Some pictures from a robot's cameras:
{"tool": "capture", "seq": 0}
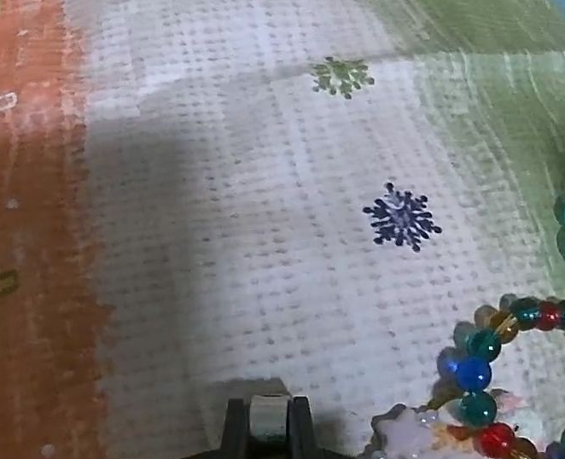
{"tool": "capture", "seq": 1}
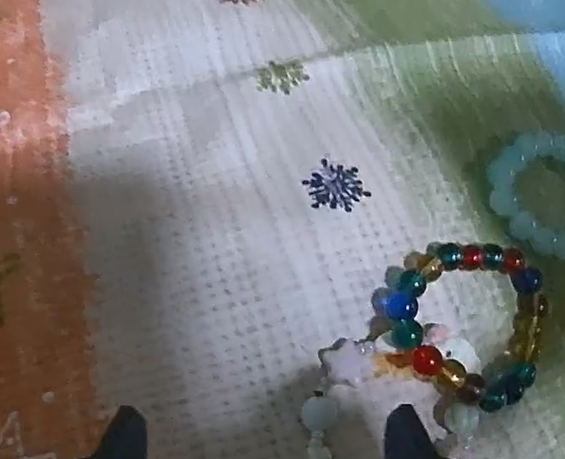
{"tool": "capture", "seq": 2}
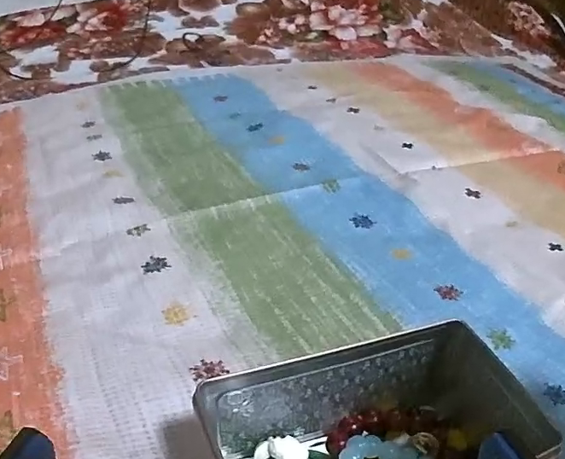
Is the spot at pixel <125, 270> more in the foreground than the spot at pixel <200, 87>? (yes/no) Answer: Yes.
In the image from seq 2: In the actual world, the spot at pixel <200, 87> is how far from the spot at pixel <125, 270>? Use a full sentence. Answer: Measured point to point, the spot at pixel <200, 87> and the spot at pixel <125, 270> are 44.7 cm apart.
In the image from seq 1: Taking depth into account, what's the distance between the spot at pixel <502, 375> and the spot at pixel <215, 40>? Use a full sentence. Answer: From the spot at pixel <502, 375> to the spot at pixel <215, 40> it is 17.4 cm.
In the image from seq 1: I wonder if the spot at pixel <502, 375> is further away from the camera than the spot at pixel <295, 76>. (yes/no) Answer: No.
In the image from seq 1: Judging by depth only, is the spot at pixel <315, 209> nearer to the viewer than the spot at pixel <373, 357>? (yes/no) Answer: No.
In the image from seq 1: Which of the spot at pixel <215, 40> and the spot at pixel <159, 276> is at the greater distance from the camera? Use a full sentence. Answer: When the spot at pixel <215, 40> and the spot at pixel <159, 276> are compared by camera distance, the farther is the spot at pixel <215, 40>.
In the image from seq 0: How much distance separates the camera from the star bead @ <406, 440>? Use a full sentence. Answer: Along the camera's viewing axis, the star bead @ <406, 440> is 12.4 cm out.
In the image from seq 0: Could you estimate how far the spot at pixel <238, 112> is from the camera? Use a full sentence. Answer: The distance from the camera to the spot at pixel <238, 112> is 16.4 cm.
